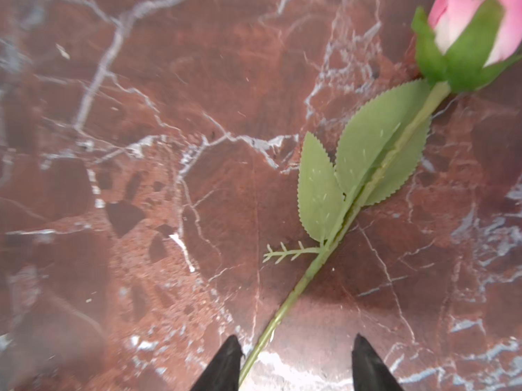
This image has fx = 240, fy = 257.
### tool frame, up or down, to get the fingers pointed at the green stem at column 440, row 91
Move up.

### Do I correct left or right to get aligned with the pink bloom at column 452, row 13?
I'm going with right.

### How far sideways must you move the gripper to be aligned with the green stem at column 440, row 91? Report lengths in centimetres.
From here, 7.4 cm to the right.

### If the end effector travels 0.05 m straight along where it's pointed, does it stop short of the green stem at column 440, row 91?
Yes.

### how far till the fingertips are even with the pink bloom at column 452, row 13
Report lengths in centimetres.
Roughly 6.3 cm ahead of the tips.

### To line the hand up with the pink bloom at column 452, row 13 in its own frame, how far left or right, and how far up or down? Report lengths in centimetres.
Move the gripper 7.0 cm to the right and 11.3 cm up.

